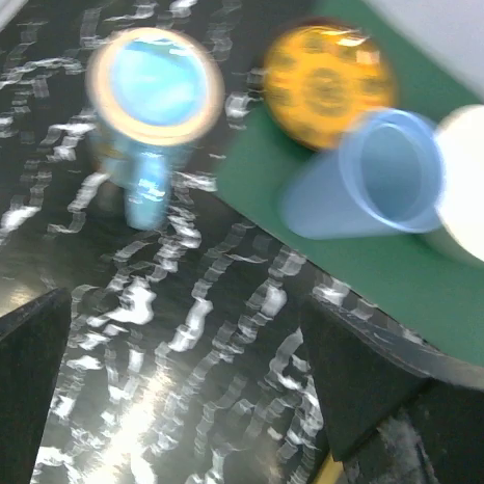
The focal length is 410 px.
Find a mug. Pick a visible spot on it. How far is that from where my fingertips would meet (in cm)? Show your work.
Where the fingertips would meet: pixel (185, 301), depth ≈ 14.9 cm
Mug: pixel (155, 84), depth ≈ 26.3 cm
Ahead = object depth - fingertip depth = 26.3 - 14.9 = 11.4 cm
Right of the fingertips ≈ -2.1 cm
Down from the fingertips ≈ -12.6 cm
Straight-line distance = √(ahead² + right² + down²) = √(11.4² + (-2.1)² + (-12.6)²) = 17.1 cm
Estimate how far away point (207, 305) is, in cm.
36.9
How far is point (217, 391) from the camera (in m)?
0.361
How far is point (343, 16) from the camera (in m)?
0.445
